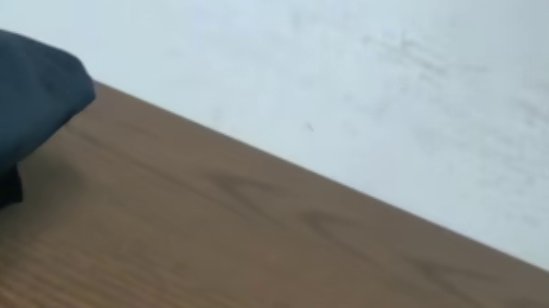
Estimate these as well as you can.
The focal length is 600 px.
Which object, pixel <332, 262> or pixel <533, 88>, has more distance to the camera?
Pixel <533, 88>
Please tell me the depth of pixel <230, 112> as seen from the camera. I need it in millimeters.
Approximately 615 millimeters
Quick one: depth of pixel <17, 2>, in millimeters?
Approximately 587 millimeters
